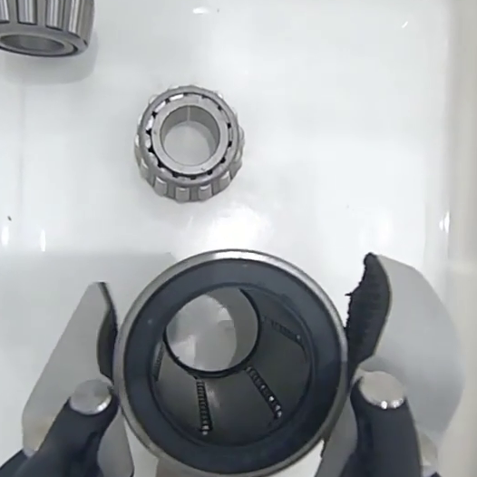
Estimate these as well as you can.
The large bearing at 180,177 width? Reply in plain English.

About 3.5 centimeters.

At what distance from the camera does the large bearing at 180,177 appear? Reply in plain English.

Around 14.5 centimeters.

